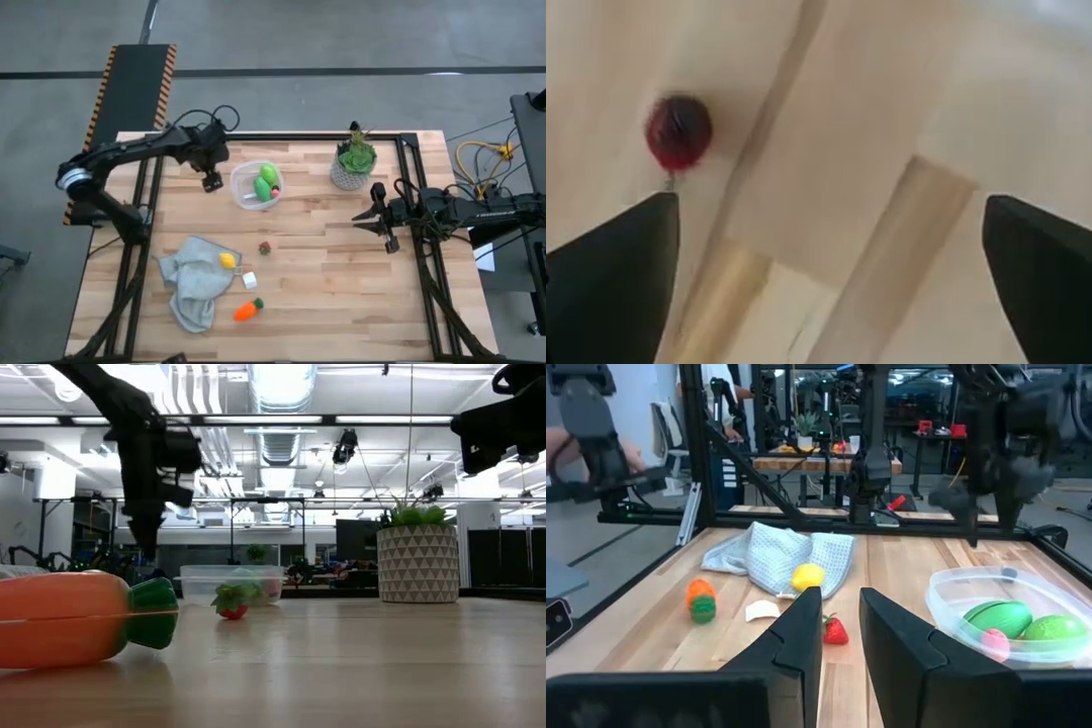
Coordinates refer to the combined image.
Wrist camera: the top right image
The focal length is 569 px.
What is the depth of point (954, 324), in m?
0.21
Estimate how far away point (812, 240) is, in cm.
22.0
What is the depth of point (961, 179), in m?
0.21
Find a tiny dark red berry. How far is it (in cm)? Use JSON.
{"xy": [676, 128], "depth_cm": 21.4}
